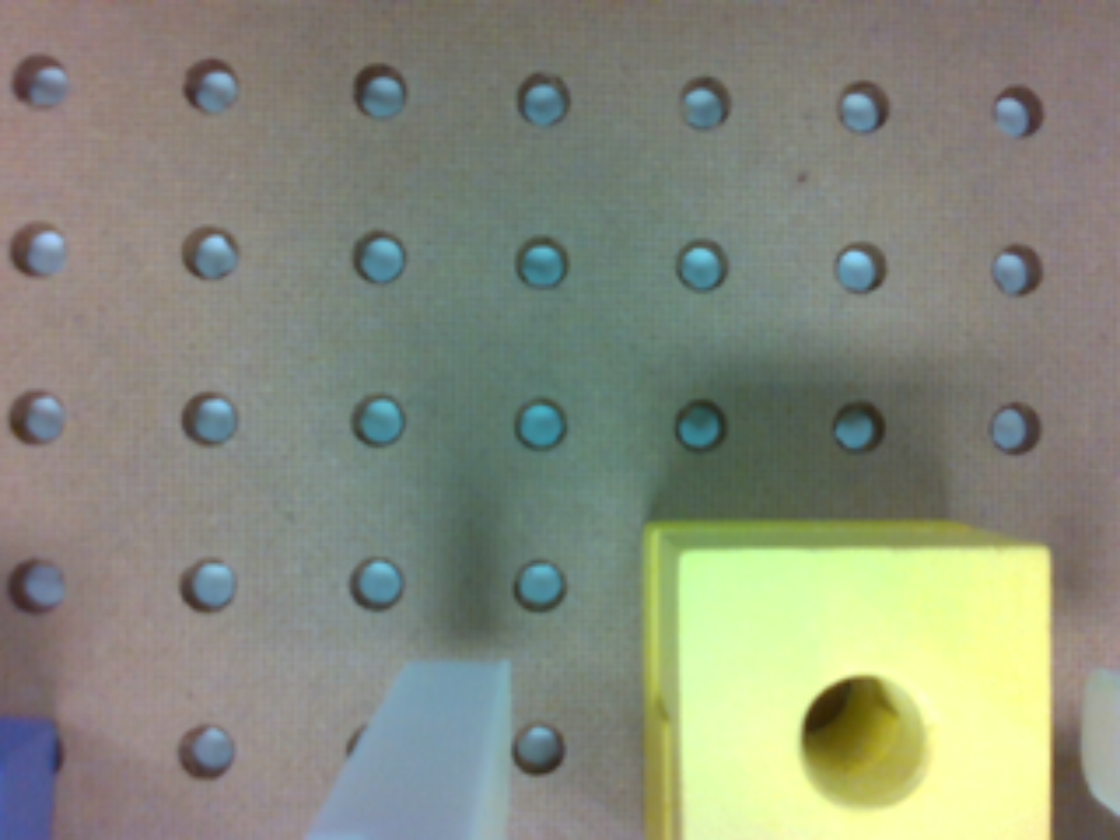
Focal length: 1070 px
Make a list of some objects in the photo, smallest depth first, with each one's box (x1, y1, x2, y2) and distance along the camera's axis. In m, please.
- yellow block: [644, 522, 1050, 840]; 0.135 m
- blue block: [0, 718, 60, 840]; 0.150 m

